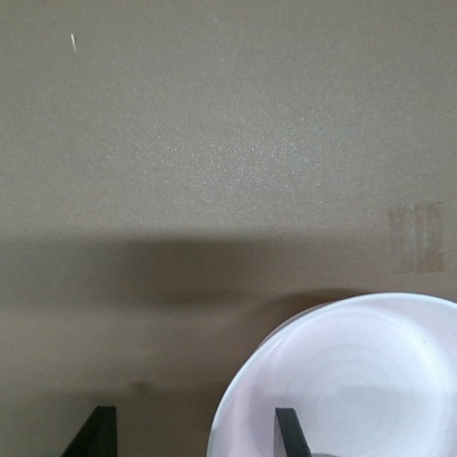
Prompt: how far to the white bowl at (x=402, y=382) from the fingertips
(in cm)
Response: Approximately 8.9 centimeters.

